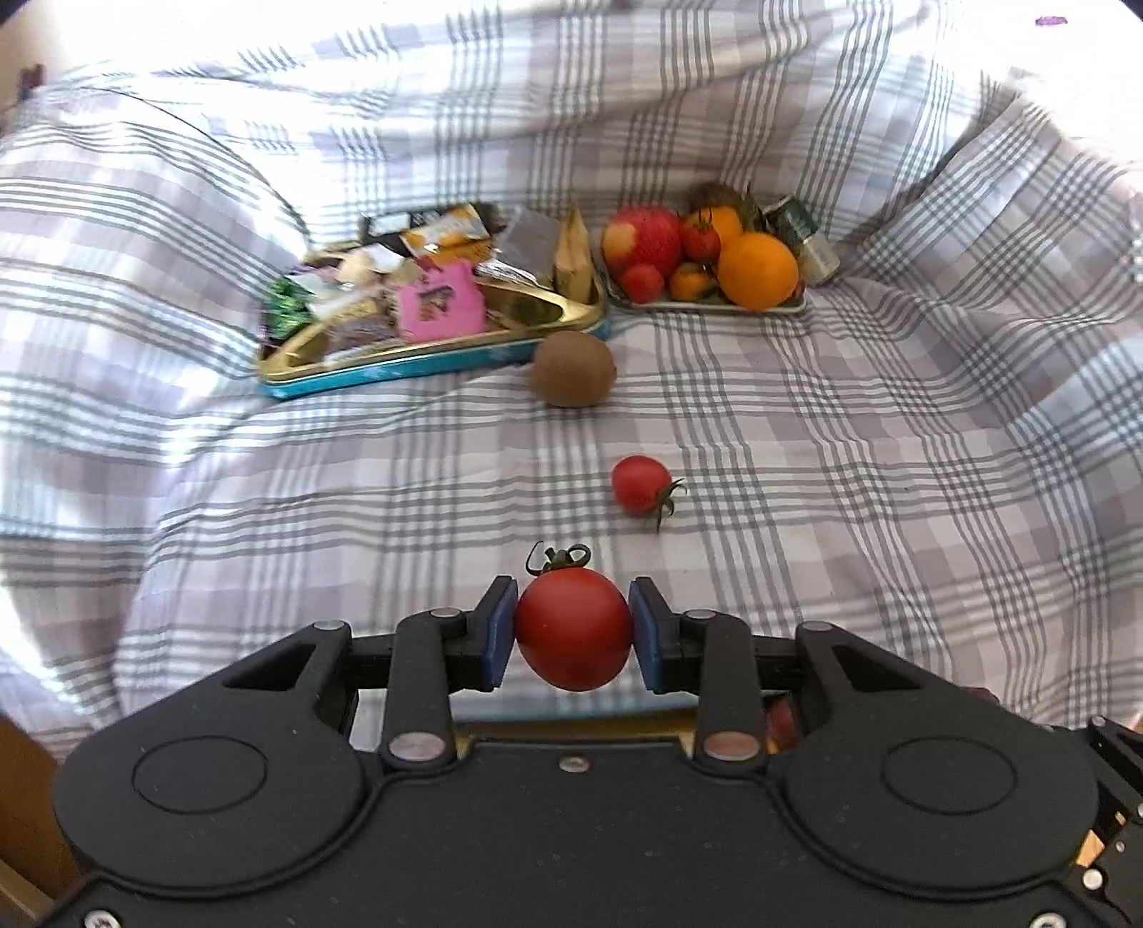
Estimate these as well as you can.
Pulling a blind down over this picture from the top, which disappears first: the kiwi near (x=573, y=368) or the tomato near (x=573, y=619)?
The kiwi.

Would pulling the big orange near (x=756, y=265) to the left bring it closer to the centre of the photo?
Yes.

If a ripple spread out evenly in all directions from the camera, which object would it pass first, the big orange near (x=756, y=265) or the tomato near (x=573, y=619)?
The tomato.

From the camera's view, which side of the big orange near (x=756, y=265) faces away from the kiwi, right or left, so a sideways reach there won't hit the kiwi?
Right.

With +z pointing forward from the camera, does the tomato near (x=573, y=619) have the greater z coordinate compared with the kiwi?
No.

